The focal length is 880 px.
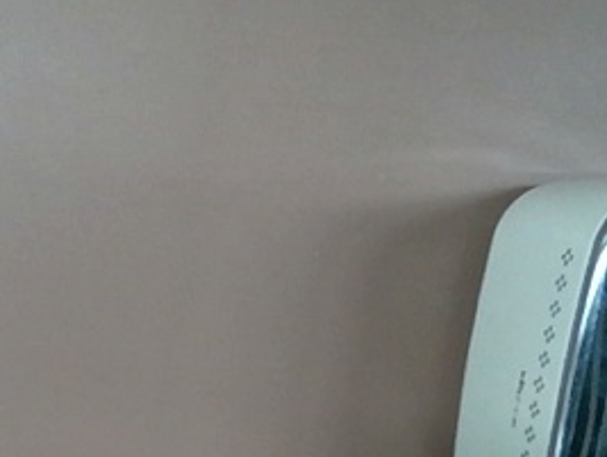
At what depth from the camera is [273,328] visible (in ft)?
1.96

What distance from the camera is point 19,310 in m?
0.58

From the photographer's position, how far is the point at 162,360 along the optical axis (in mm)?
588

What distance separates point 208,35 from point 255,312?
0.603ft

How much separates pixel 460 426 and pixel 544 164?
0.18 m

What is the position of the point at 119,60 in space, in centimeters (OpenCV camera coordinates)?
(-12.1, -10.9, 58.0)

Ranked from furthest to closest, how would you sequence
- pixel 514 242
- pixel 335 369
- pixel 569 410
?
1. pixel 335 369
2. pixel 514 242
3. pixel 569 410

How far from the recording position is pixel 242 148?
1.938 feet

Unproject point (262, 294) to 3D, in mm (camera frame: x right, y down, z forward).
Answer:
(-28, 45, 594)

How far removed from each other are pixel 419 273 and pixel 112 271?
20.6 centimetres

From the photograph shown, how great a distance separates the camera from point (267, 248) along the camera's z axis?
594mm

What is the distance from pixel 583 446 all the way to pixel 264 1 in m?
0.34

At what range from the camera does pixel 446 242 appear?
607 millimetres

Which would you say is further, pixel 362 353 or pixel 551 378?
pixel 362 353

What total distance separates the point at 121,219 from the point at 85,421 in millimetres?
141

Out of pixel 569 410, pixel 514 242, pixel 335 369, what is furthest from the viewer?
pixel 335 369

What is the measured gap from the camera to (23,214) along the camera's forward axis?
0.58m

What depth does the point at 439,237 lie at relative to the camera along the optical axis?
23.88 inches

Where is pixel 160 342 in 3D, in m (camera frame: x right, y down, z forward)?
(-0.097, 0.077, 0.588)

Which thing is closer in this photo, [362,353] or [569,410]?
[569,410]

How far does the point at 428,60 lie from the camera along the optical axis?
60.2 centimetres

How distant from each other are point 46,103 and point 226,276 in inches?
6.47

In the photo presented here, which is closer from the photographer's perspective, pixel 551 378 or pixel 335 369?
pixel 551 378
